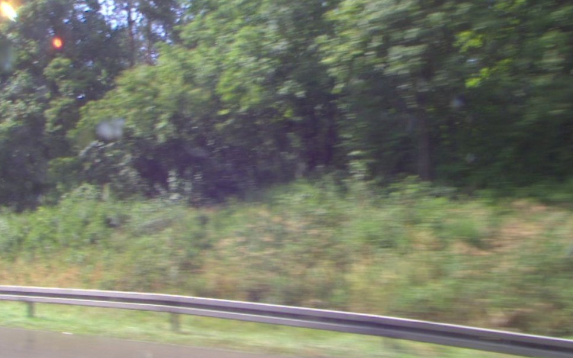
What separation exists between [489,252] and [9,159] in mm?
22184

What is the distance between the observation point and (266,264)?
13042 mm

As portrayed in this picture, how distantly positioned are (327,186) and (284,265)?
17.0 feet

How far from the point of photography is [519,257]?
1086 centimetres

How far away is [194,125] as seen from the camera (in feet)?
66.5

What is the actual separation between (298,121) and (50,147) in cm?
1371

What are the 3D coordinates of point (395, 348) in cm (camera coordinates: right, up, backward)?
(159, -238, -840)

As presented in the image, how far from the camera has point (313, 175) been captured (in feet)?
59.1

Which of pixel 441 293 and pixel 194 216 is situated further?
pixel 194 216

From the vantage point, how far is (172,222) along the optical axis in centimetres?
1780

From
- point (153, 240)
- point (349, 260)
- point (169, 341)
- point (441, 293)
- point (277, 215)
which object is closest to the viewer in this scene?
point (169, 341)

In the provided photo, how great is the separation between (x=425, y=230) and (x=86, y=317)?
8061 millimetres

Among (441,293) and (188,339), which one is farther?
(441,293)

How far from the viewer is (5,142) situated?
2294cm

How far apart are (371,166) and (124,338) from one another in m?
9.81

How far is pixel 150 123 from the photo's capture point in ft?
58.0

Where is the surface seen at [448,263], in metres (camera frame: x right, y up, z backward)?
(3.22, -1.62, -11.67)

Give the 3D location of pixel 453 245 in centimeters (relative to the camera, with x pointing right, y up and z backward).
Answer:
(336, -131, -1195)

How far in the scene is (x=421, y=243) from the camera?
486 inches

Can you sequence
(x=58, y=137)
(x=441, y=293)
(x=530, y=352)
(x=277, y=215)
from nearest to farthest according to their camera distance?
(x=530, y=352) → (x=441, y=293) → (x=277, y=215) → (x=58, y=137)

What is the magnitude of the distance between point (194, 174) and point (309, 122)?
4.51m

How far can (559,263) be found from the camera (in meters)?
10.4

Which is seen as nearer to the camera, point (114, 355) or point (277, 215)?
point (114, 355)
